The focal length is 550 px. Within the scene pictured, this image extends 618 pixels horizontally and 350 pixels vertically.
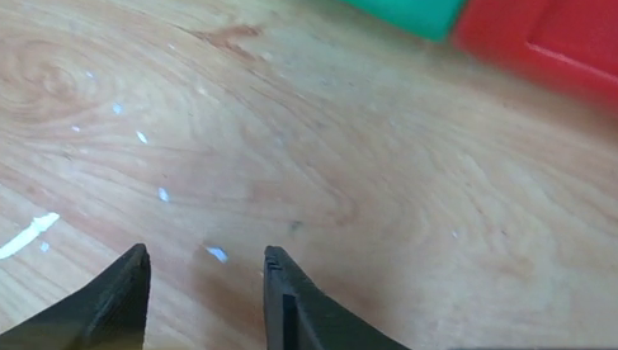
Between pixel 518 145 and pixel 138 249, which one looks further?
pixel 518 145

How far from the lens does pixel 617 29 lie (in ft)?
0.416

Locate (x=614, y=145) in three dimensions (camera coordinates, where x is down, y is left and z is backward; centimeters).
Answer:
(-0.8, -8.3, -16.3)

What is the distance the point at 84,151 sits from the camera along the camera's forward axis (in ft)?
0.584

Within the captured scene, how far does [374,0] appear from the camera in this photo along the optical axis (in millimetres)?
144

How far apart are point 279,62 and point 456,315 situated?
9.2cm

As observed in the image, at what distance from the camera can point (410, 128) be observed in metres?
0.169

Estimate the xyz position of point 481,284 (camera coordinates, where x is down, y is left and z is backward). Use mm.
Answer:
(31, -47, -160)

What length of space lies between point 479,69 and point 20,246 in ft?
0.519

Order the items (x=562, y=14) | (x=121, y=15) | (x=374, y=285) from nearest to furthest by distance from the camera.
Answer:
(x=562, y=14)
(x=374, y=285)
(x=121, y=15)

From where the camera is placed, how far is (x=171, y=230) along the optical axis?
0.170 m

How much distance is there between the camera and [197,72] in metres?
0.179

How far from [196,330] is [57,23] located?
0.392ft

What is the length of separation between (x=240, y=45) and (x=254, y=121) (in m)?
0.026

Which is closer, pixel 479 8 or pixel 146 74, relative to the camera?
pixel 479 8

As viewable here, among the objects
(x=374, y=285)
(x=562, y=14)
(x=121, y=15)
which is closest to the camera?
(x=562, y=14)

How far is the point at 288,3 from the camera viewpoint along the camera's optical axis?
180 millimetres

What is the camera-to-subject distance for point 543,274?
0.159 metres

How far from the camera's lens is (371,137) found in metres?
0.170

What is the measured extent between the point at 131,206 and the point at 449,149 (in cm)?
10.1

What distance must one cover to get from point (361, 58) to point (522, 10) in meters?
0.054

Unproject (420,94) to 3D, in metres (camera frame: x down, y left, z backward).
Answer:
(-0.024, -0.033, -0.170)

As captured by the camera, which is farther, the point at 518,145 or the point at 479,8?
the point at 518,145
